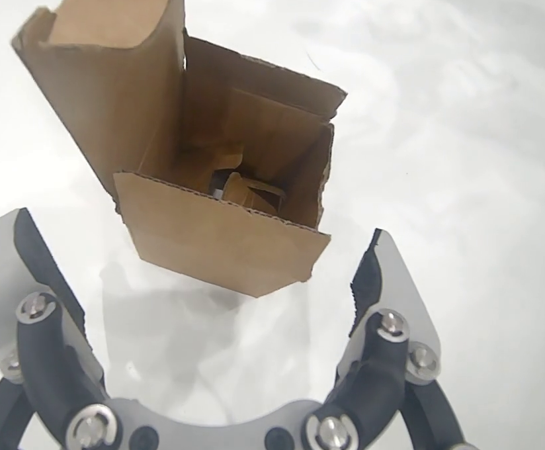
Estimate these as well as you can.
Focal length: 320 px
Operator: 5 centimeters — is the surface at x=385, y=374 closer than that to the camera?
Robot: No
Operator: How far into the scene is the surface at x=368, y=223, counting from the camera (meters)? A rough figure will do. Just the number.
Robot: 0.25
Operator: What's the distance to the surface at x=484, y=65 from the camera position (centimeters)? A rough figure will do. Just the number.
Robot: 34
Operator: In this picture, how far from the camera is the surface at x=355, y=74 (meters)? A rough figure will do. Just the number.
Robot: 0.29
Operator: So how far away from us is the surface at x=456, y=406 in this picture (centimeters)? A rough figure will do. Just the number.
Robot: 22
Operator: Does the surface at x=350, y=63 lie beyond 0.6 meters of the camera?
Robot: No
